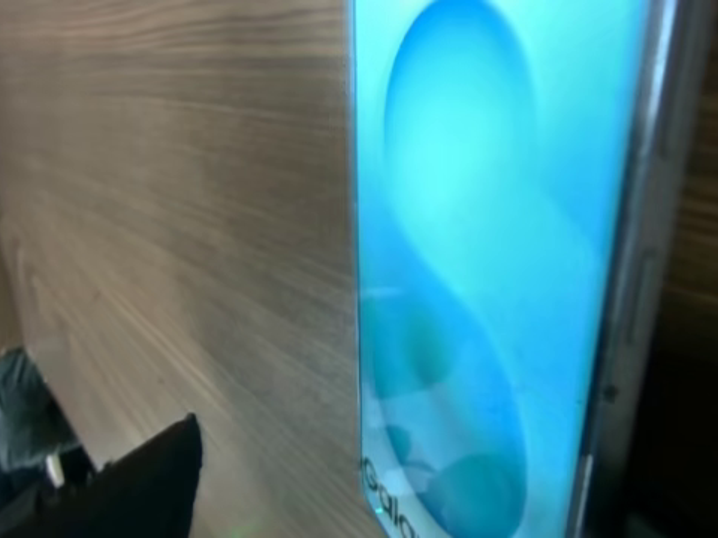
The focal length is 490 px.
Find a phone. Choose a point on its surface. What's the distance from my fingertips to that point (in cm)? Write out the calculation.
Where the fingertips would meet: at (369, 445), depth: about 9.5 cm
Phone: at (527, 96), depth: about 6.5 cm
Forward = object depth - fingertip depth = 6.5 - 9.5 = -3.0 cm
Right of the fingertips: about 2.1 cm
Down from the fingertips: about -5.8 cm
Straight-line distance = sqrt(forward^2 + right^2 + down^2) = sqrt((-3.0)^2 + 2.1^2 + (-5.8)^2) = 6.9 cm
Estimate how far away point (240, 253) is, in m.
0.17
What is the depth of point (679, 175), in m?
0.07
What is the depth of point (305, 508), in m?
0.18
